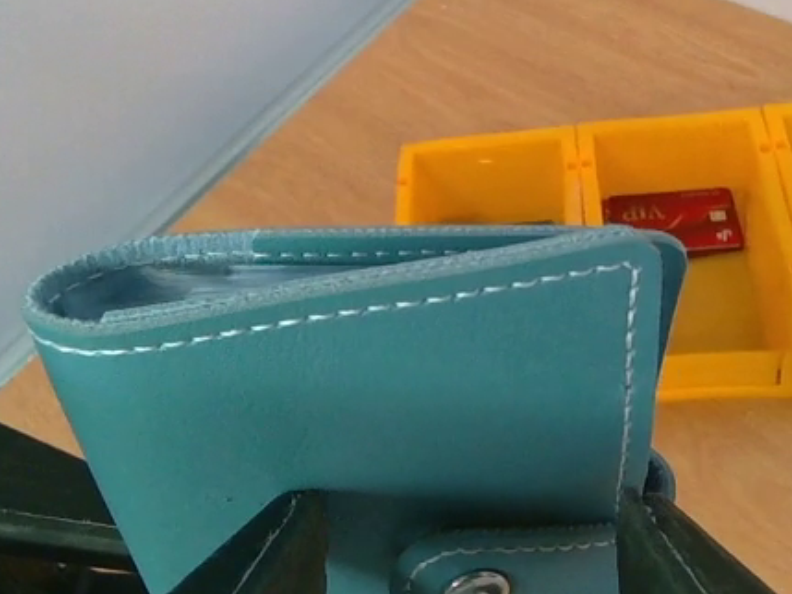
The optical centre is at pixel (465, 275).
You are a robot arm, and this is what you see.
Prompt: in camera coordinates (x right, y down, z forward), what is the position of the red VIP credit card? use inches.
Response: (6.4, -1.6, 19.9)

